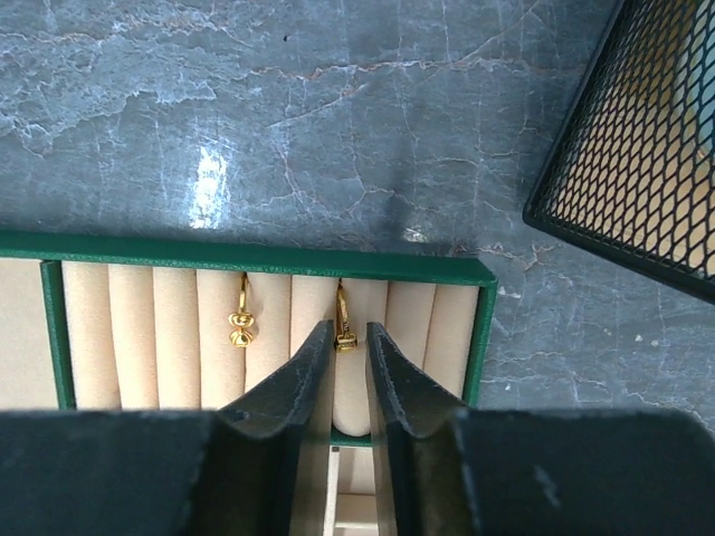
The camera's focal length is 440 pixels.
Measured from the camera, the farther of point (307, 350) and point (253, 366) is point (253, 366).
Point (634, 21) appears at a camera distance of 132 millimetres.
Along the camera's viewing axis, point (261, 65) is 144 millimetres out.
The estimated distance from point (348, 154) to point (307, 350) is 73 millimetres.
